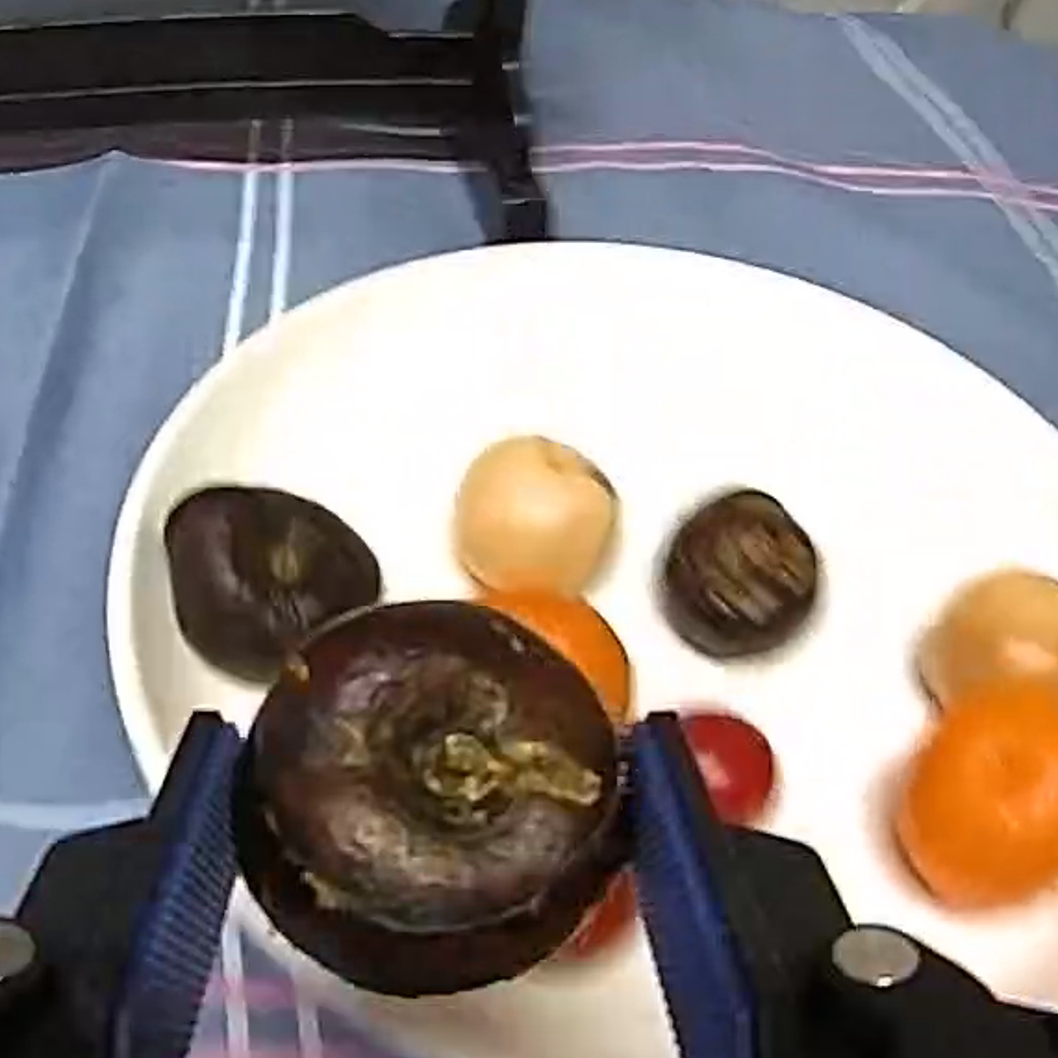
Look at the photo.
Which side is the white plate located at column 690, row 371 on compared to the orange-yellow tomato located at column 999, row 814 in the image, right or left?

left

On screen, relative to the white plate located at column 690, row 371, is the dark purple fruit located at column 432, row 780 up or down?

down

Which way, closer to the camera or farther from it, must the dark purple fruit located at column 432, row 780 be carried to arrive at the orange-yellow tomato located at column 999, row 814?

farther

